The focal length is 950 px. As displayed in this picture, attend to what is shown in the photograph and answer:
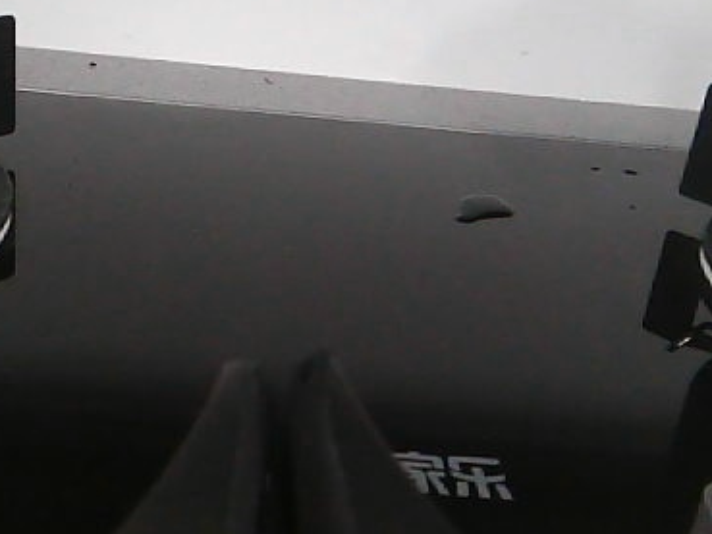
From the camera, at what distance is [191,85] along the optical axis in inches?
20.58

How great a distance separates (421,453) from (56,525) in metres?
0.10

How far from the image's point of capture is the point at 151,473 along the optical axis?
24.0 cm

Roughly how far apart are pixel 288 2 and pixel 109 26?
0.353 feet

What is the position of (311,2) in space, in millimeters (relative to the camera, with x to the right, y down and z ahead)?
(-26, -156, 549)

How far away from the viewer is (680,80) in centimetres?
59.2

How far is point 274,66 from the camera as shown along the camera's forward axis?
565 millimetres

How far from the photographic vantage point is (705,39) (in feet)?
1.91

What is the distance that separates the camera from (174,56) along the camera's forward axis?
55.7 cm

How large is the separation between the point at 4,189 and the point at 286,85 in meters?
0.23

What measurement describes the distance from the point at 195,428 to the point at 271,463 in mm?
10

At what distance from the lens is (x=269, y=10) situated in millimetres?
548

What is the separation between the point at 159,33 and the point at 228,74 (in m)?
0.05

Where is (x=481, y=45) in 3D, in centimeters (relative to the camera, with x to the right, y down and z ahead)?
(7.6, -13.4, 57.1)

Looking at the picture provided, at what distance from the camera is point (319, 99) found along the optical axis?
0.53 metres

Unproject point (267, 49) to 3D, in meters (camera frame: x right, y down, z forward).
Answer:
(-0.053, -0.131, 0.559)

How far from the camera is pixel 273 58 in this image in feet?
1.85
